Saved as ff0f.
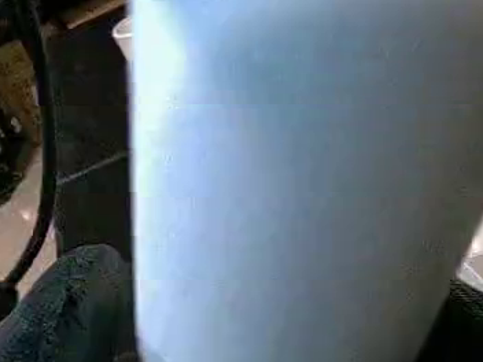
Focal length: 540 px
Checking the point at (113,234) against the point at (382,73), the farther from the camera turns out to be the point at (113,234).
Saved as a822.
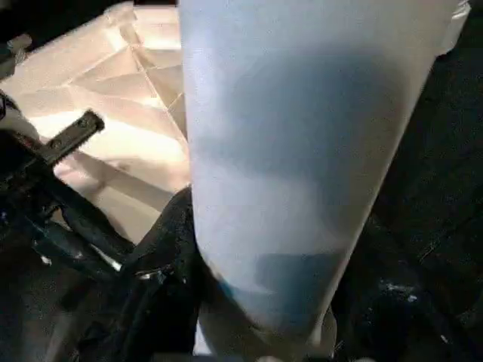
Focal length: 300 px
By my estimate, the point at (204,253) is 7.0 cm from the camera.
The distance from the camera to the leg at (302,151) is 4.7 cm.
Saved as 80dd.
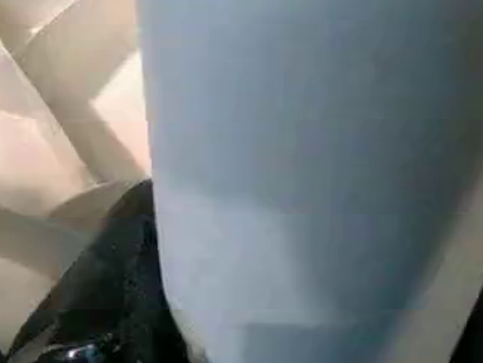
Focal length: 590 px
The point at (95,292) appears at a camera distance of 6.8 cm.
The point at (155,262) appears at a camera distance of 7.5 cm.
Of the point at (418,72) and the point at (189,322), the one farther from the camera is the point at (189,322).
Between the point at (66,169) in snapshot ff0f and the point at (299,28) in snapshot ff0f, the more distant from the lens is the point at (66,169) in snapshot ff0f.
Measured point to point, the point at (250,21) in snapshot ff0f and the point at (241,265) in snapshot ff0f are 2.4 cm apart.
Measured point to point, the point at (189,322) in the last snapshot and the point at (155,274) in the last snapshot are 0.8 cm apart.
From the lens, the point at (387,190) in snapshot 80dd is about 5.0 cm away.
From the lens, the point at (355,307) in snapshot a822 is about 6.7 cm away.
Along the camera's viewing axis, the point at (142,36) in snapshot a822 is 47.8 cm out.
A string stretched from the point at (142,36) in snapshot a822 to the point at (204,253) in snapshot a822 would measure 50.3 cm.
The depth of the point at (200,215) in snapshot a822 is 6.5 cm.
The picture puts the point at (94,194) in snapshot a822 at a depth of 28.4 cm.
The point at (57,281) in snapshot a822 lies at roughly 22.4 cm from the camera.
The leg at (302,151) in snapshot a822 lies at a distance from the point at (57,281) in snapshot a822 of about 24.5 cm.
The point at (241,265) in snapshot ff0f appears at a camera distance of 5.7 cm.
